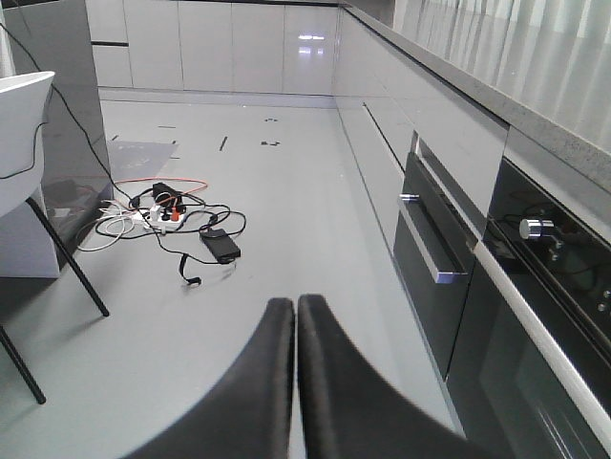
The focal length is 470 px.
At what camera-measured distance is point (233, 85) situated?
3.76 metres

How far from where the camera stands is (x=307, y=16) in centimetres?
349.4

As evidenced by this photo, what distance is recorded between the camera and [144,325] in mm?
1479

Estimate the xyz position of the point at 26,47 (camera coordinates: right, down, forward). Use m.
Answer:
(-0.811, -0.491, 1.442)

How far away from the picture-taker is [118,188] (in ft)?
7.79

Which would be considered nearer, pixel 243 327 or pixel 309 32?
pixel 243 327

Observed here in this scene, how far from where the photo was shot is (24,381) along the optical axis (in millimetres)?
1272

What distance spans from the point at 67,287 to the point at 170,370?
22.57 inches

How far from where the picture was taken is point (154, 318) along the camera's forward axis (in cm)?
150.8

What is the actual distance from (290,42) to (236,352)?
2775 mm

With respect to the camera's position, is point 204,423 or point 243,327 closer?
point 204,423

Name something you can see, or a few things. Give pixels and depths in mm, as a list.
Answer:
- silver knob (534, 228): 732 mm
- floor (268, 171): 2629 mm

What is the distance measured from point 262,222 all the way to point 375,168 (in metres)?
0.56

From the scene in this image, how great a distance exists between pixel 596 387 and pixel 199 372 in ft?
3.30

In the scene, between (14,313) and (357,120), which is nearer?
(14,313)

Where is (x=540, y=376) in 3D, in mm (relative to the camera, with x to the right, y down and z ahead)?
(374, 252, 719)

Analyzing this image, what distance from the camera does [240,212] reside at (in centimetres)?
217.6

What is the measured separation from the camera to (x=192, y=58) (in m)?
3.64
